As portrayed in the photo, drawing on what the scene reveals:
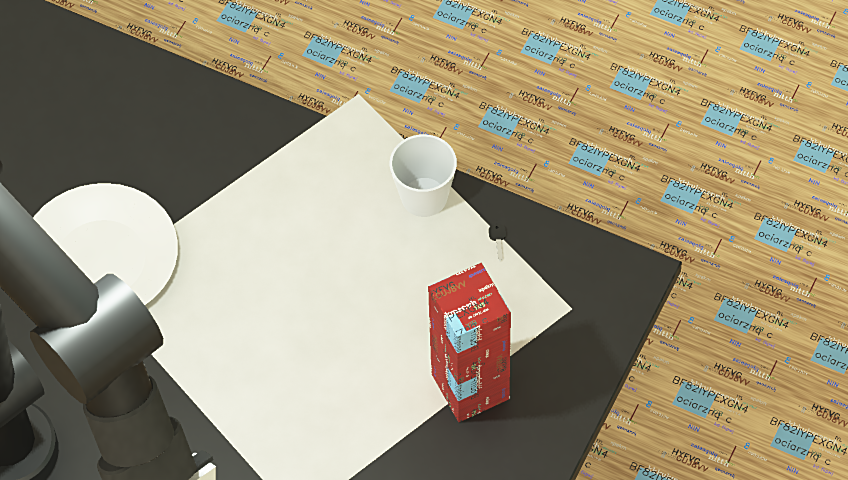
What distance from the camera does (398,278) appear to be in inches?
124.93

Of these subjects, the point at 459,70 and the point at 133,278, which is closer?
the point at 133,278

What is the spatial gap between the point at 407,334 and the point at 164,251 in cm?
31.5

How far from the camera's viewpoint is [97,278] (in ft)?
10.422

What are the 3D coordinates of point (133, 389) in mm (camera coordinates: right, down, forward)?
(-276, 142, 2483)

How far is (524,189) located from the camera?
3.992 meters

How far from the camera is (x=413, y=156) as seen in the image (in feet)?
10.511

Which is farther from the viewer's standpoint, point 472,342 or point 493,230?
point 493,230

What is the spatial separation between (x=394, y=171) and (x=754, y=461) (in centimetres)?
87.4

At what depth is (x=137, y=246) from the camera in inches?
125.90

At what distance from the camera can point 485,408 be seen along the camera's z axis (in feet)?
10.098

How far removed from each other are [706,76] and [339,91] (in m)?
0.574

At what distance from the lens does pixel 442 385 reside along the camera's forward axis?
3073 millimetres

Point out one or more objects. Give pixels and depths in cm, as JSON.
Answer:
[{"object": "cup", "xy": [423, 173], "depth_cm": 323.2}]

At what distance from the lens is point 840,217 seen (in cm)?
395.7

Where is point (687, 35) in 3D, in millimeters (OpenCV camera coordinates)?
(416, -323, 4128)

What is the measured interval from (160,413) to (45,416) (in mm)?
569

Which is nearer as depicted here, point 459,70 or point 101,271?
point 101,271
